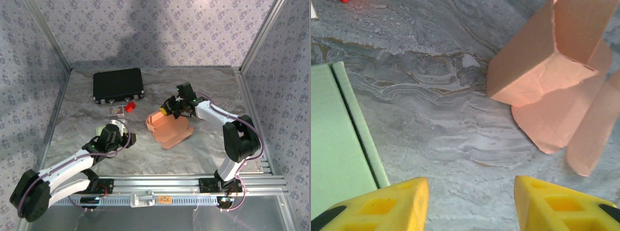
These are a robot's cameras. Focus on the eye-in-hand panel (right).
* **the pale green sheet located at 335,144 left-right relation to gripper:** Left
